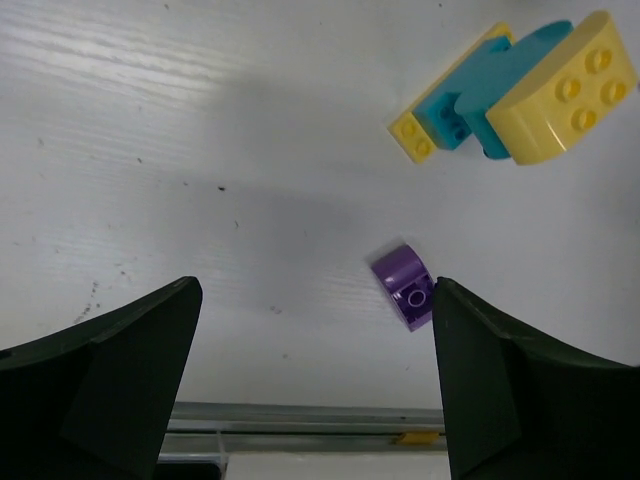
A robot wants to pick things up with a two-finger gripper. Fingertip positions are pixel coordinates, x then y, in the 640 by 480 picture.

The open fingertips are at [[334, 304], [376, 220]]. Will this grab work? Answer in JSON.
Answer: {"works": false, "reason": "misses"}

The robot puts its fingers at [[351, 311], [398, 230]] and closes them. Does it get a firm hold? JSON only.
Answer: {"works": false, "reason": "slips"}

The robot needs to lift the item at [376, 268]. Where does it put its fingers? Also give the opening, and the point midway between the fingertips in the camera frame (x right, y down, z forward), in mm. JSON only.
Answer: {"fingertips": [[360, 308], [446, 254]], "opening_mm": 75, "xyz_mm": [61, 28, 289]}

